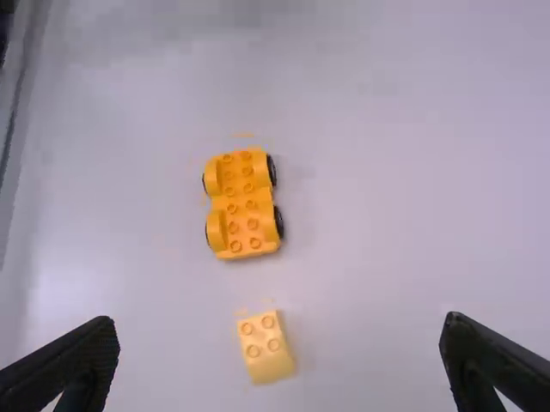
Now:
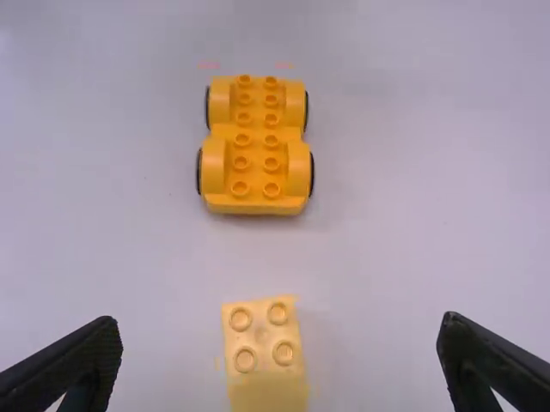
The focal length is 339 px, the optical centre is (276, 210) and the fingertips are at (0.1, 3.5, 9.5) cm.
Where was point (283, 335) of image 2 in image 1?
[272, 334]
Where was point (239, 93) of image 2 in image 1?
[223, 171]
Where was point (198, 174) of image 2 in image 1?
[208, 239]
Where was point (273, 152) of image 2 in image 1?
[252, 213]
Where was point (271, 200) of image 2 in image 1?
[256, 248]
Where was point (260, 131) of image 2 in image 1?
[242, 198]
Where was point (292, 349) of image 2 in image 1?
[278, 342]
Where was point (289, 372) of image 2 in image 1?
[278, 354]
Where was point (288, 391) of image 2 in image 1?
[280, 364]
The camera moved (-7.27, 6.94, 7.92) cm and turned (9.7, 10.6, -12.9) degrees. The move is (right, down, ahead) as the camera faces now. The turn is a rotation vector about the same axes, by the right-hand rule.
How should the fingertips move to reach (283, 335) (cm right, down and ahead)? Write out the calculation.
Same point in image 1: (272, 334)
Lens distortion: small
Without the rotation = (272, 334) rotated by (-9.7, -10.6, 12.9) degrees = (168, 396)
Disparity in x = 168 - 283 = -115 px
Pixels from centre = 168 - 276 = -108 px
Depth = (focal length * move right - pixels from centre * move ahead) / disparity = (339 * (-7.27) - (-108) * 7.92) / (-115) = (-2464.53 - (-855.36)) / (-115) = -1609.17 / (-115) = 14.0 cm
Right of the camera = (x - centre x) * depth / focal length = (283 - 276) * 14.0 / 339 = 0.3 cm
Down from the camera = (y - centre y) * depth / focal length = (335 - 210) * 14.0 / 339 = 5.2 cm
Offset = (right, down, depth) - fingertips = (0.3, 5.2, 14.0) - (0.1, 3.5, 9.5) = (0.2, 1.7, 4.5) cm
Between the fingers? no
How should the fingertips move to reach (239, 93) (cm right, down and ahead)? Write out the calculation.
Same point in image 1: (223, 171)
Lens distortion: small
Without the rotation = (223, 171) rotated by (-9.7, -10.6, 12.9) degrees = (161, 209)
Disparity in y = 209 - 93 = 116 px
Pixels from centre = 209 - 210 = -1 px
Depth = (focal length * move down - pixels from centre * move ahead) / disparity = (339 * 6.94 - (-1) * 7.92) / 116 = (2352.66 - (-7.92)) / 116 = 2360.58 / 116 = 20.3 cm
Right of the camera = (x - centre x) * depth / focal length = (239 - 276) * 20.3 / 339 = -2.2 cm
Down from the camera = (y - centre y) * depth / focal length = (93 - 210) * 20.3 / 339 = -7.0 cm
Offset = (right, down, depth) - fingertips = (-2.2, -7.0, 20.3) - (0.1, 3.5, 9.5) = (-2.3, -10.5, 10.8) cm
Between the fingers? no
